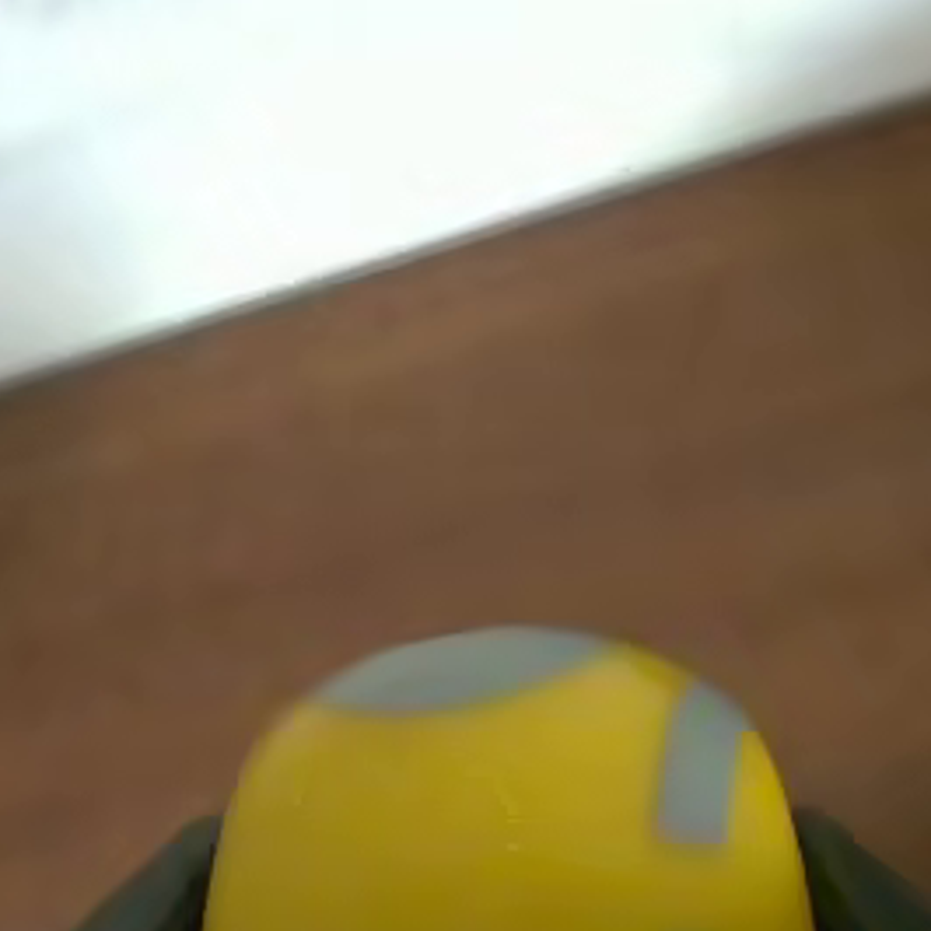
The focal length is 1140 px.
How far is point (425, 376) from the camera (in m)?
0.281
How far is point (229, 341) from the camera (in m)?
0.288
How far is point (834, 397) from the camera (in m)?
0.270
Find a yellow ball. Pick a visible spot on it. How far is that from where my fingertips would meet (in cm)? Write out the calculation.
Where the fingertips would meet: pixel (509, 870), depth ≈ 9.5 cm
Yellow ball: pixel (505, 890), depth ≈ 7.4 cm
Forward = object depth − fingertip depth = 7.4 − 9.5 = -2.1 cm
Right of the fingertips ≈ 0.0 cm
Down from the fingertips ≈ -0.6 cm
Straight-line distance = √(forward² + right² + down²) = √((-2.1)² + 0.0² + (-0.6)²) = 2.2 cm
